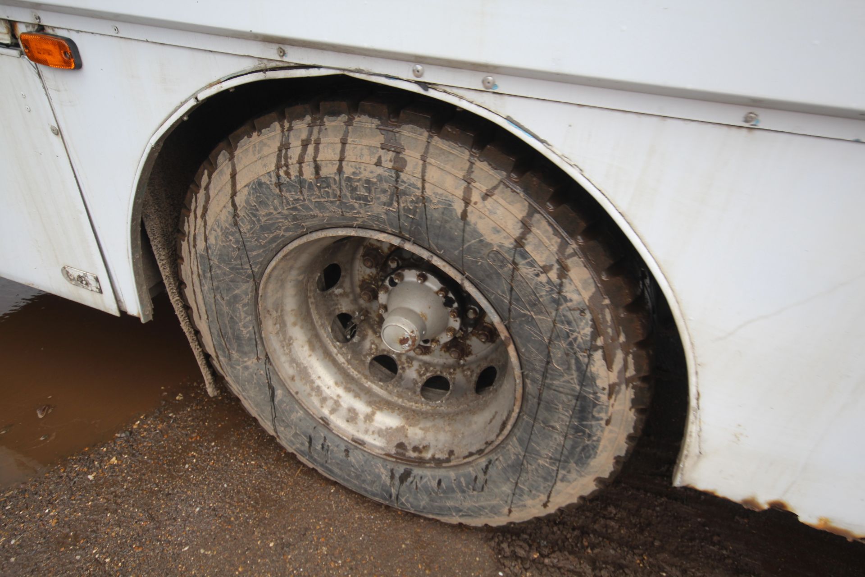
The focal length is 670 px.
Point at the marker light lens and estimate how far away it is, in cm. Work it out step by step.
Pixel: (50, 50)
Endpoints: (18, 38), (80, 61)
Size in the image = sqrt((80 - 18)^2 + (61 - 38)^2) = 66 px
Physical size ≈ 11.9 cm
Depth = focal length * physical size / size in the image = 670 * 11.9 / 66 = 120.8 cm
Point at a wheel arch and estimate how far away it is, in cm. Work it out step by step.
Pixel: (267, 97)
Endpoints: (151, 144), (661, 270)
Size in the image = sqrt((661 - 151)^2 + (270 - 144)^2) = 525 px
Physical size ≈ 106.8 cm
Depth = focal length * physical size / size in the image = 670 * 106.8 / 525 = 136.3 cm
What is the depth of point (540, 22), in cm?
88.1
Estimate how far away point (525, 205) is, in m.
1.04
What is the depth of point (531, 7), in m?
0.88
